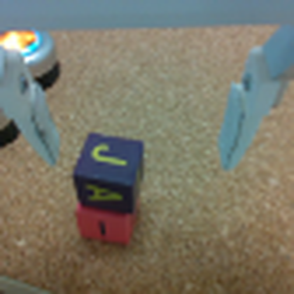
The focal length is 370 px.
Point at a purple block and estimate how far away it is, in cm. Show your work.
Location: (110, 169)
Endpoints: (102, 208), (114, 139)
Size in the image = sqrt((114 - 102)^2 + (208 - 139)^2) = 70 px
True size ≈ 4.3 cm
Distance from the camera = focal length * true size / size in the image = 370 * 4.3 / 70 = 22.7 cm
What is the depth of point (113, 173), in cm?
21.1
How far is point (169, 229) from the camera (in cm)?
26.2
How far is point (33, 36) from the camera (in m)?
0.348
